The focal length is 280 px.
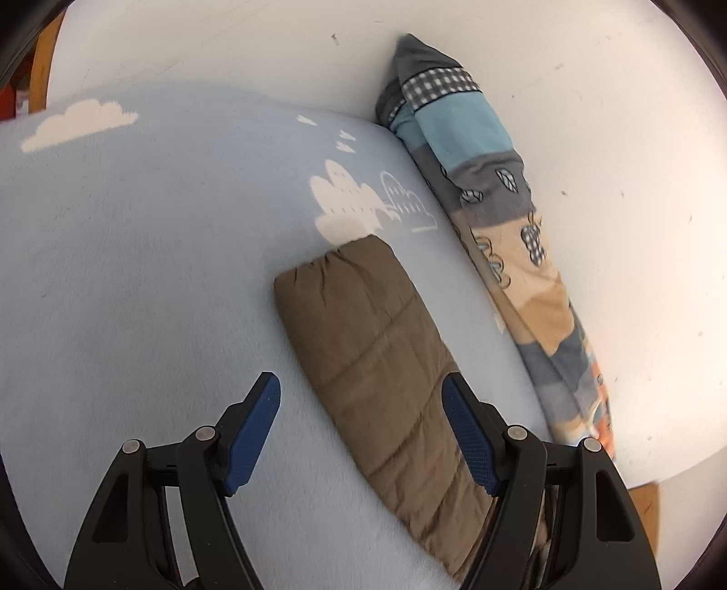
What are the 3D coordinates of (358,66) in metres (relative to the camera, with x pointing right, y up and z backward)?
(-0.007, 0.406, -0.351)

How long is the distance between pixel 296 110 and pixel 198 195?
0.24 meters

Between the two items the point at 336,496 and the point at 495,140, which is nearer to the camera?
the point at 336,496

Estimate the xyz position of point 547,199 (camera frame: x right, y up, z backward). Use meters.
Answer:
(0.653, 0.367, -0.777)

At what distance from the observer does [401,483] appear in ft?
0.57

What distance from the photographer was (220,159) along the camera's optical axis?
20.5 cm

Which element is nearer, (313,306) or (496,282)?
(313,306)

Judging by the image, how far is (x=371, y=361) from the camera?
196 millimetres

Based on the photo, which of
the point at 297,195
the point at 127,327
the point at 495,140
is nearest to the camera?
the point at 127,327

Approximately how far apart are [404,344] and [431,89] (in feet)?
1.43

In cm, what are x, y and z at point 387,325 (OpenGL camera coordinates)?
(2.0, -1.8, -21.8)

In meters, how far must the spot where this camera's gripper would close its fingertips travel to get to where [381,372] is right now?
0.07

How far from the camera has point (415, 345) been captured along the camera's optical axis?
234 mm

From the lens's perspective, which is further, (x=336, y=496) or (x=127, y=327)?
(x=336, y=496)

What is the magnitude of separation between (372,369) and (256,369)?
0.08 meters

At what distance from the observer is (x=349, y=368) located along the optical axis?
0.18 m

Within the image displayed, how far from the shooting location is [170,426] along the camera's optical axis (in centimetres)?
11.4

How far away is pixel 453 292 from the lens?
15.74 inches

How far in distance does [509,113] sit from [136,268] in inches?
43.14

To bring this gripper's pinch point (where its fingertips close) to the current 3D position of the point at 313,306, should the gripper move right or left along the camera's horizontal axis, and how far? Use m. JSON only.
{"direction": "left", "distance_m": 0.031}

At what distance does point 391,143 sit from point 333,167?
0.25m

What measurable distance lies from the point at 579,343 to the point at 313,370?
58.0 centimetres

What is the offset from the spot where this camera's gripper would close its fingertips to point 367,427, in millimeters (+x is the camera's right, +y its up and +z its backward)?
(4, -50, -47)

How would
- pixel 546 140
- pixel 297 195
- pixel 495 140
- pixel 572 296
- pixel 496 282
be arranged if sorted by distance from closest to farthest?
1. pixel 297 195
2. pixel 495 140
3. pixel 496 282
4. pixel 546 140
5. pixel 572 296

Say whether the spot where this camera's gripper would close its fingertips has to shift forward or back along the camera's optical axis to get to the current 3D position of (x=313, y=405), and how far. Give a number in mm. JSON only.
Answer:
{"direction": "forward", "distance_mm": 50}

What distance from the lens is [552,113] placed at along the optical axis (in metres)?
0.63

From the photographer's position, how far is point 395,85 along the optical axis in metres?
0.42
